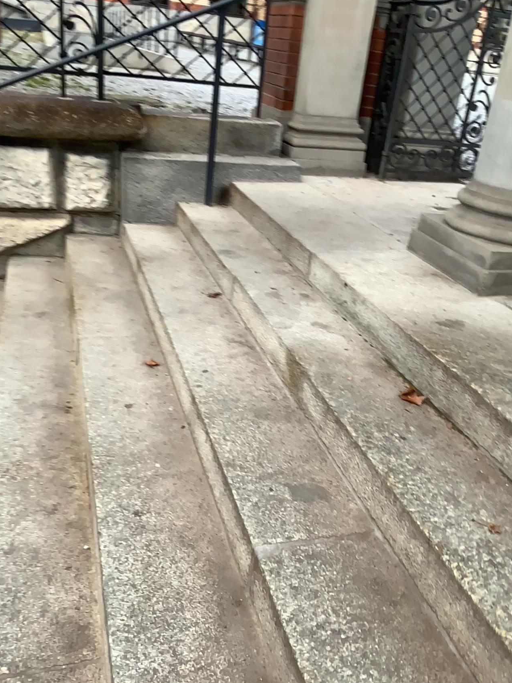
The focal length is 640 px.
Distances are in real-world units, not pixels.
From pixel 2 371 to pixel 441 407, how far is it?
1840mm

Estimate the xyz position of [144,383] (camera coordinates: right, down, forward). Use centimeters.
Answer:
(-42, 16, 241)

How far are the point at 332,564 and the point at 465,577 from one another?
306 mm

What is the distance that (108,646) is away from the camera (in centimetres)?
139

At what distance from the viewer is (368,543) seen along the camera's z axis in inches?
60.7

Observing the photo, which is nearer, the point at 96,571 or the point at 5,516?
the point at 96,571

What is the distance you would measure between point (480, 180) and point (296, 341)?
3.27 ft

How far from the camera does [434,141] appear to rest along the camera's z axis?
4.55 m

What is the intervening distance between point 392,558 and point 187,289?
178 centimetres

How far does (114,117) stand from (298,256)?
61.3 inches

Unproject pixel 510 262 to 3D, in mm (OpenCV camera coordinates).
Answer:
(927, -288, 2344)

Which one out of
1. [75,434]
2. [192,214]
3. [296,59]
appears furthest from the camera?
[296,59]

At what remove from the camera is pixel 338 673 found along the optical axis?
1.22 meters

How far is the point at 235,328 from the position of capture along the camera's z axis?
2.60 m

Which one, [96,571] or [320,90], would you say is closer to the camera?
[96,571]

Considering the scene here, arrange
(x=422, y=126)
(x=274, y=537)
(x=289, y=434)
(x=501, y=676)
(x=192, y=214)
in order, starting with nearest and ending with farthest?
(x=501, y=676) → (x=274, y=537) → (x=289, y=434) → (x=192, y=214) → (x=422, y=126)

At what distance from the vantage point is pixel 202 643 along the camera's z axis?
4.59ft

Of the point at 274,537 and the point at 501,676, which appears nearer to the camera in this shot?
the point at 501,676

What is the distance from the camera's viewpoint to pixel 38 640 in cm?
153

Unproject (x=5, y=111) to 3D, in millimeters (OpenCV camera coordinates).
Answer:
(-1383, -1272, 3558)

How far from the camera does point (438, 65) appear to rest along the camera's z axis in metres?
4.34

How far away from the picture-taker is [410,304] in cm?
228

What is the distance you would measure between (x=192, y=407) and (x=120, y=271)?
158 cm
